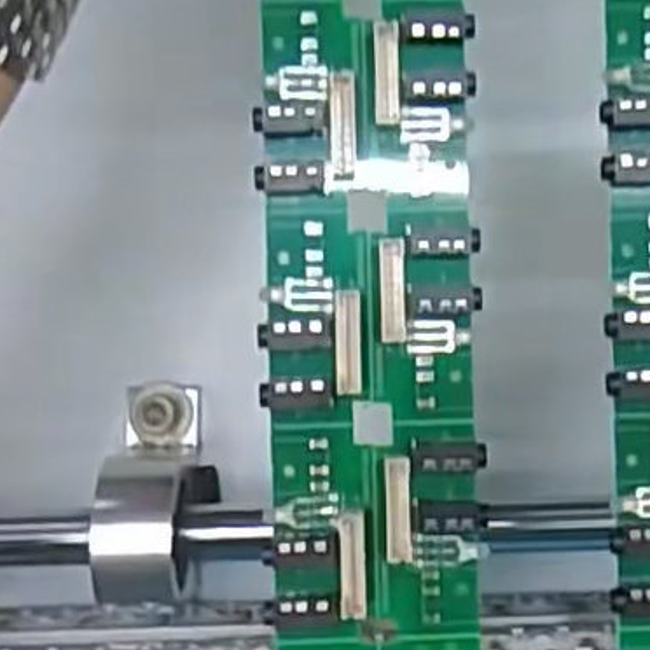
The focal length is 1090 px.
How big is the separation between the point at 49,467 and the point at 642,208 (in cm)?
19.9

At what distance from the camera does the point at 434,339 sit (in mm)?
221

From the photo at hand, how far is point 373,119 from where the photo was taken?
0.22m

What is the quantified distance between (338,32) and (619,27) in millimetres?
58

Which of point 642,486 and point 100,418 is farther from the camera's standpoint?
point 100,418

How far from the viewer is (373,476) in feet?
0.73

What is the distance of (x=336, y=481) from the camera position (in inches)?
8.70

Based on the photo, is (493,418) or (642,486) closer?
(642,486)

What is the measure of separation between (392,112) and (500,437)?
0.13 metres

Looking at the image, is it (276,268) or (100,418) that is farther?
(100,418)

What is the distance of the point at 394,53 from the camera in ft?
0.72

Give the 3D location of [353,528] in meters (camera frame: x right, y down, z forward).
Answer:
(0.006, 0.041, 0.221)

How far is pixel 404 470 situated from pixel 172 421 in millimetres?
114

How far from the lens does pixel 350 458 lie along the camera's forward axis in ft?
0.73

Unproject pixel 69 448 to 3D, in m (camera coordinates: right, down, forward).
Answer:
(-0.078, 0.038, 0.338)

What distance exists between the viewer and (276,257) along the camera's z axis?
0.731 feet

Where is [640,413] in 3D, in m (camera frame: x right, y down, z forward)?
(0.065, 0.018, 0.221)

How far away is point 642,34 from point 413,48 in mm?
48

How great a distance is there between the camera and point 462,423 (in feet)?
0.73

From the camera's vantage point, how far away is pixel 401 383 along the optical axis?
22.3 centimetres
